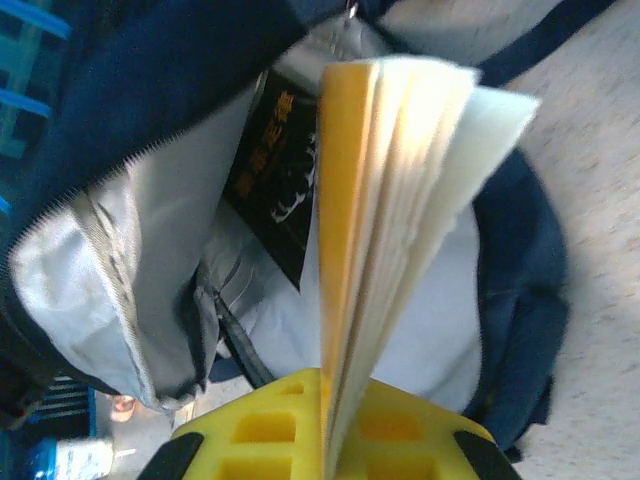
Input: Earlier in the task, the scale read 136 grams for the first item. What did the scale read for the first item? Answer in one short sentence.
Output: The scale read 136 grams.
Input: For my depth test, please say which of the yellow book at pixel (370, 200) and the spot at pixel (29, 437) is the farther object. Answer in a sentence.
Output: Between the spot at pixel (29, 437) and the yellow book at pixel (370, 200), the one that lies farther from the camera is the spot at pixel (29, 437).
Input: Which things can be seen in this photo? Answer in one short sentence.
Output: A gripper, a book, an open navy bag with a pale lining, a black item with orange characters, and some blue plastic slats are in view.
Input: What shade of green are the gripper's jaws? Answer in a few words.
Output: They're yellow, not green.
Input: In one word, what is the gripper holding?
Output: Book
